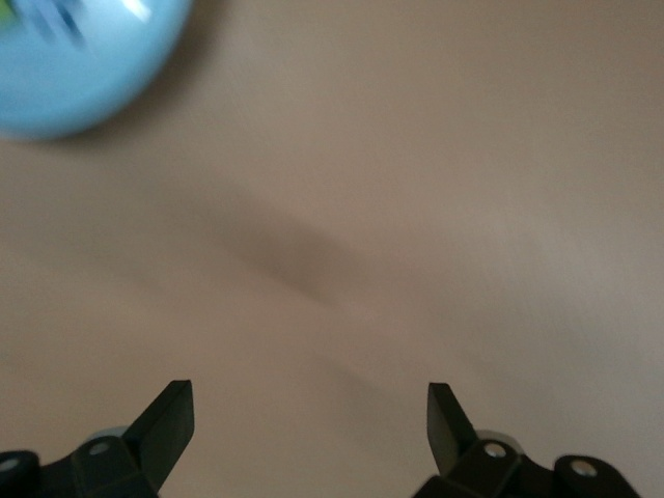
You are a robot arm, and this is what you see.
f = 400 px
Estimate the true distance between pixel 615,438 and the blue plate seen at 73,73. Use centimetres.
38.2 centimetres
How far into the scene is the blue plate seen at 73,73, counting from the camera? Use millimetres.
213 millimetres
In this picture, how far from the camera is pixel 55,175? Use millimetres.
232 millimetres
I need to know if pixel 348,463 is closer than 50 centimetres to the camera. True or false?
true
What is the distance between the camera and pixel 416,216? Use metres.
0.228 metres
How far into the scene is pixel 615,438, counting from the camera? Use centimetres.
24.9 centimetres
